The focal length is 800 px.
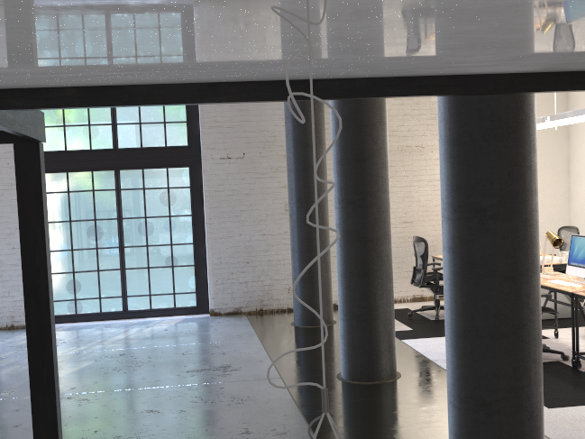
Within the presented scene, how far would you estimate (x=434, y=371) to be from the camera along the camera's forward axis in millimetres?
7682

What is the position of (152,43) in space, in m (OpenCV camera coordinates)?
(-0.41, -0.52, 2.36)

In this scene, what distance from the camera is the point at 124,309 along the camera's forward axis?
11.8m

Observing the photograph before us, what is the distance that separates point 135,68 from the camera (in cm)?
282

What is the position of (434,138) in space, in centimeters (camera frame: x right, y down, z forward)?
(212, -121, 1204)

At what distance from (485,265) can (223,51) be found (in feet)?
7.41

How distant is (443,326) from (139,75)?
7668 mm

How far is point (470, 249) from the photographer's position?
4306 mm

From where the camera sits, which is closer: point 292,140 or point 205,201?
point 292,140

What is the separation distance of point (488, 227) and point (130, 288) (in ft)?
27.3

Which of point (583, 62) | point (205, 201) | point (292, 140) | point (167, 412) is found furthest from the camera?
point (205, 201)

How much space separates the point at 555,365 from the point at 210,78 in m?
5.71

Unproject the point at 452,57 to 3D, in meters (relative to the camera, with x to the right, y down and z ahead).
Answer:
(0.58, -0.59, 2.92)

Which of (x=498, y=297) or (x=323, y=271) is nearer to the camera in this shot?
(x=498, y=297)

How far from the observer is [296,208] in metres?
10.4

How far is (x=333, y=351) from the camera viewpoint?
8838mm

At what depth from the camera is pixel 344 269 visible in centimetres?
741

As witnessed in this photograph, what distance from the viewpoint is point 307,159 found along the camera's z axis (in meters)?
10.3

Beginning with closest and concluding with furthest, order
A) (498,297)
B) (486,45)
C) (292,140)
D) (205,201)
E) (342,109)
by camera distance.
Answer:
(486,45)
(498,297)
(342,109)
(292,140)
(205,201)

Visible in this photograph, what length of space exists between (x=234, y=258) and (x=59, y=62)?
9.13m

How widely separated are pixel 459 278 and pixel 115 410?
3.66 metres

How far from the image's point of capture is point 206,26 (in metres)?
2.15
